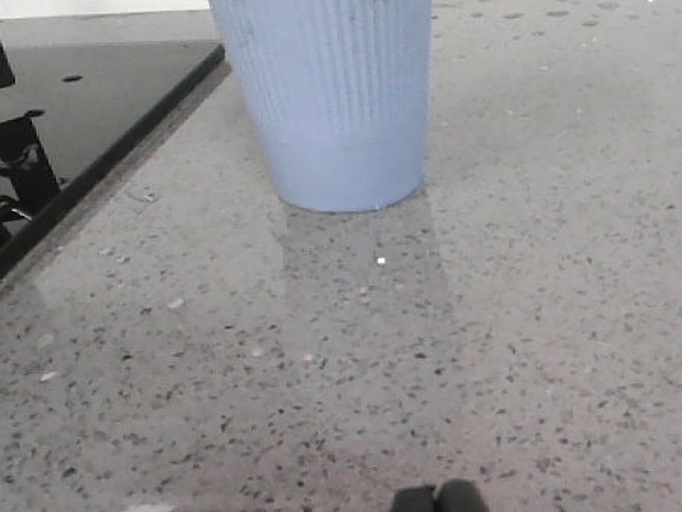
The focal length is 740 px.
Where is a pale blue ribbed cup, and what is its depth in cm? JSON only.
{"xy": [331, 88], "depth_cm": 23.6}
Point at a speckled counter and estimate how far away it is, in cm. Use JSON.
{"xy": [634, 293], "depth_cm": 21.9}
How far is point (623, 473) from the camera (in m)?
0.16
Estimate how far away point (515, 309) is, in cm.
21.6
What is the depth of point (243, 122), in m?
0.35
